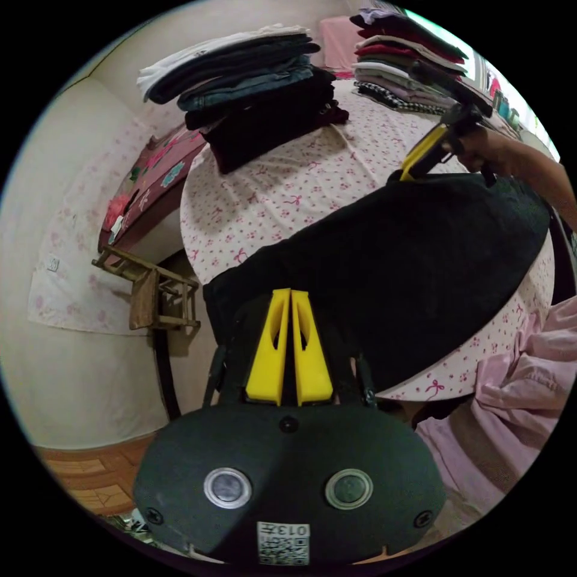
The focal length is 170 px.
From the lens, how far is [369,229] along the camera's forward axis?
24.7 cm

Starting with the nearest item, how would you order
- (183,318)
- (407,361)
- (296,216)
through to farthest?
1. (407,361)
2. (296,216)
3. (183,318)

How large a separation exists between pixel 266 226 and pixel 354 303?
24.9 centimetres

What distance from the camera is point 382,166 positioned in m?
0.31

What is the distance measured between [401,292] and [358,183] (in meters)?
0.27

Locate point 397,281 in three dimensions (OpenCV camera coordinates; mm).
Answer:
(162, -18, 229)

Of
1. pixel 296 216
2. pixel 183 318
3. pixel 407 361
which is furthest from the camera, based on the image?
pixel 183 318

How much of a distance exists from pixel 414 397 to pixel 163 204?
156.7 cm

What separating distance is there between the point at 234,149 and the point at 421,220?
52.4 centimetres

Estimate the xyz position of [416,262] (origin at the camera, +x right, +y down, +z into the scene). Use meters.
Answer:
(0.203, -0.049, 0.227)

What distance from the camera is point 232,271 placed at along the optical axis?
0.28m

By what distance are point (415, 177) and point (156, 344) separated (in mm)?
2506

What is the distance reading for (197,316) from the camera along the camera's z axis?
1628 millimetres

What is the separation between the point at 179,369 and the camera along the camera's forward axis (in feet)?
5.33

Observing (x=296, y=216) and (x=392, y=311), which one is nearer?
(x=392, y=311)

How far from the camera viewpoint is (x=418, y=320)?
211 millimetres

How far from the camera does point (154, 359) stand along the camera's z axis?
1.58 meters

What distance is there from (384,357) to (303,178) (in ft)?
1.36

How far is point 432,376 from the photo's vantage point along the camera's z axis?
20.7 centimetres

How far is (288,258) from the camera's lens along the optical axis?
0.853 ft

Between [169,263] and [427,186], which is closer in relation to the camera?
[427,186]

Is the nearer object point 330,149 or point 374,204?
point 374,204

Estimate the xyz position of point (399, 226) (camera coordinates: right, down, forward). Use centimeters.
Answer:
(18.5, -11.4, 24.0)
